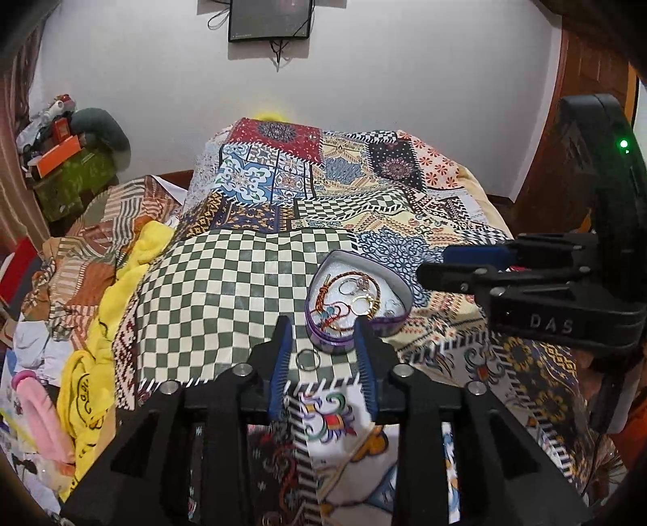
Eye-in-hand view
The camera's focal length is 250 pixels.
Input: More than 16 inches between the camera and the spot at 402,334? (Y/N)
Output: N
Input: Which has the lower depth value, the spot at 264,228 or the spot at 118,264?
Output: the spot at 264,228
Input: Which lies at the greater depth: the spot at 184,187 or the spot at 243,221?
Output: the spot at 184,187
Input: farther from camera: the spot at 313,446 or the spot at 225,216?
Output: the spot at 225,216
